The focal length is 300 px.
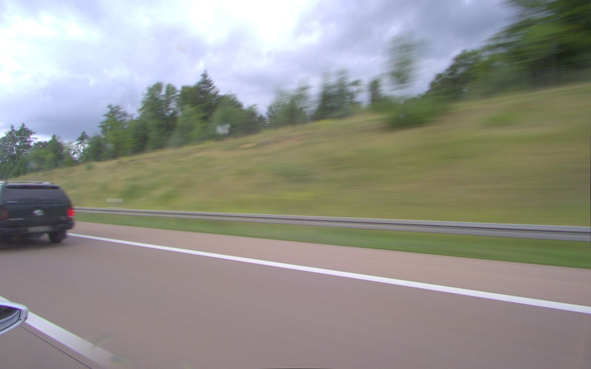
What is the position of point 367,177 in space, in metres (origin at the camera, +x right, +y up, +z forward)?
(3.90, 0.67, 16.33)

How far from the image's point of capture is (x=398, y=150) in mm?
17942

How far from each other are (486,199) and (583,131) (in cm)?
706

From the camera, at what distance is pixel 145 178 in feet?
94.6

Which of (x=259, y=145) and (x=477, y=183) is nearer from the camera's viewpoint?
(x=477, y=183)

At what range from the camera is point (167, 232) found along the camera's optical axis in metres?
11.7

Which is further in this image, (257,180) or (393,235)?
(257,180)

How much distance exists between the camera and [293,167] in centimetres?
2031

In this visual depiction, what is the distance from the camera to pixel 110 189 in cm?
2839

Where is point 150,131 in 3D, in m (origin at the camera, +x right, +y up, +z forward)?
(-27.16, 10.53, 56.23)

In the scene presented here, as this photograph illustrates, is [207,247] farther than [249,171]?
No

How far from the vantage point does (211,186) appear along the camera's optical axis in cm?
2195

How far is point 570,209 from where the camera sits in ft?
33.2

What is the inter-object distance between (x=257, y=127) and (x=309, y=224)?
40758mm

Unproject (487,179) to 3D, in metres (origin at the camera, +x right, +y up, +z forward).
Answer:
(8.37, 0.44, 13.22)

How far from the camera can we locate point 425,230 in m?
8.09

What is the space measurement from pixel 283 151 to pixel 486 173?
48.0 ft

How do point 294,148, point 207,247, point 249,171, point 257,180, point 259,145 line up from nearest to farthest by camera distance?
1. point 207,247
2. point 257,180
3. point 249,171
4. point 294,148
5. point 259,145

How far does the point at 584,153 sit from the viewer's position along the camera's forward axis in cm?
1285

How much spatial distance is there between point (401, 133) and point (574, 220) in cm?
1208

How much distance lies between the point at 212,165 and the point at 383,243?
67.4 feet

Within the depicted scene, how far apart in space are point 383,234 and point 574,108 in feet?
48.8

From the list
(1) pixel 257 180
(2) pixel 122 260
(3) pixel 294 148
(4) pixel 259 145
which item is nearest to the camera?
(2) pixel 122 260
